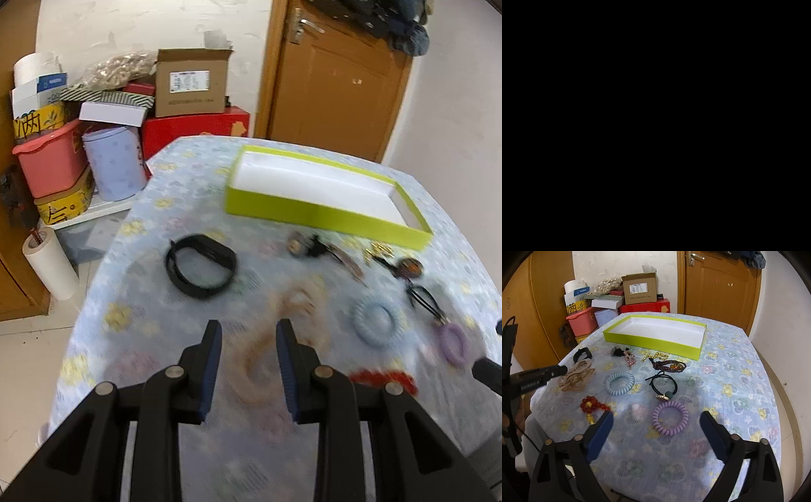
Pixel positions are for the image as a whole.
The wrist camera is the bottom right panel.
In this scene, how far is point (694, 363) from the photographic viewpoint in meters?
0.241

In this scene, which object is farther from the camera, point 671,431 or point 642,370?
point 642,370

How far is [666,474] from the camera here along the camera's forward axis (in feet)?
0.366

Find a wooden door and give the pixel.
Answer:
(720, 287)

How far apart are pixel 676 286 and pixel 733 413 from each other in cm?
106.5

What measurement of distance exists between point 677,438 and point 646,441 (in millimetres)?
43

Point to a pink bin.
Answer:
(582, 321)

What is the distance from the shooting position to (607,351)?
29.0 cm

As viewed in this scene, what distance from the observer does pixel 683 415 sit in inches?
6.33

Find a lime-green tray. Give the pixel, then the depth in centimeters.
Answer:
(653,341), 26.2 centimeters

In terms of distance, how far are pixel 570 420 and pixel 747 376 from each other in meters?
0.368

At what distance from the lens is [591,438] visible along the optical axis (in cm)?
6.6

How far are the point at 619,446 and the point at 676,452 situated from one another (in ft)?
0.253

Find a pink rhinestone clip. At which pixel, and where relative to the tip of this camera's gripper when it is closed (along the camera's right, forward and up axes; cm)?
(630, 357), offset (-5.6, 12.5, 8.6)

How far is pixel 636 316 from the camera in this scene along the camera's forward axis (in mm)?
387

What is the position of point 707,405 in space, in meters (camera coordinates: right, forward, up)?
(0.082, 0.174, -0.040)

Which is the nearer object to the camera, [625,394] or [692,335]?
[625,394]

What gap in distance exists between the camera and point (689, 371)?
224 millimetres

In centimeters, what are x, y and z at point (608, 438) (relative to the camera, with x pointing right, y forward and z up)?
(-6.8, 14.5, -8.2)

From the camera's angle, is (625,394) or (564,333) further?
(564,333)

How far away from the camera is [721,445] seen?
6.5cm
